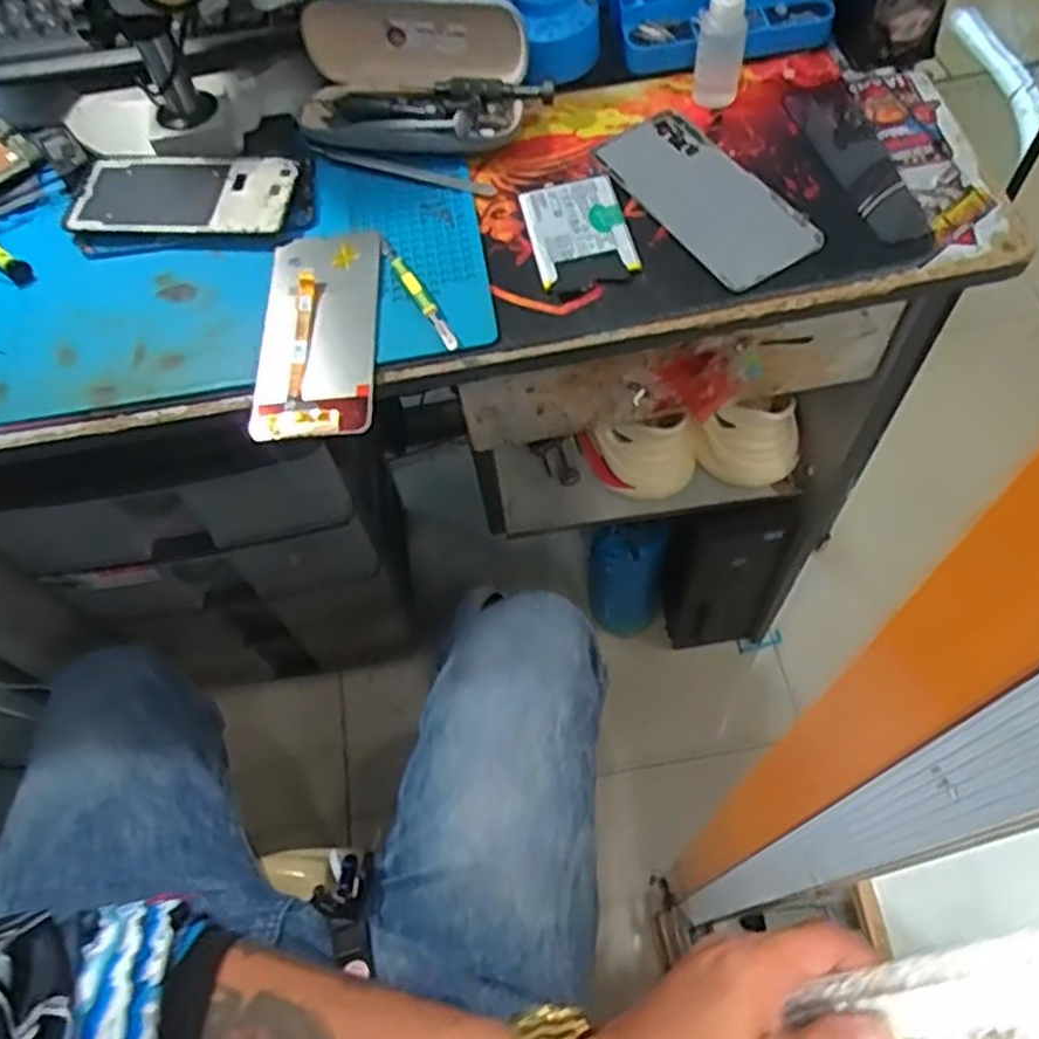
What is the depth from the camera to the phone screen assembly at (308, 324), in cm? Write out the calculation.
Opposite edges: (322, 237), (309, 438)
True size across the view ≈ 12.4 cm
Apparent size = √((322 - 309)² + (438 - 237)²) = 201 px
Focal length ≈ 820 px
Distance from the camera = focal length · true size / apparent size = 820 · 12.4 / 201 = 50.6 cm
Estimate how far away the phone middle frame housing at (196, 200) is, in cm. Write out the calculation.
Opposite edges: (77, 196), (292, 196)
True size across the view ≈ 14.6 cm
Apparent size = 292 - 77 = 215 px
Distance from the camera = focal length · true size / apparent size = 820 · 14.6 / 215 = 55.7 cm
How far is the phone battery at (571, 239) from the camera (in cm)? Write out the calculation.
Opposite edges: (554, 185), (583, 290)
True size across the view ≈ 7.0 cm
Apparent size = √((583 - 554)² + (290 - 185)²) = 109 px
Distance from the camera = focal length · true size / apparent size = 820 · 7.0 / 109 = 52.7 cm
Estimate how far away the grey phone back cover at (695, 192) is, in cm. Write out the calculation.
Opposite edges: (634, 127), (783, 270)
True size across the view ≈ 13.5 cm
Apparent size = √((783 - 634)² + (270 - 127)²) = 207 px
Distance from the camera = focal length · true size / apparent size = 820 · 13.5 / 207 = 53.5 cm
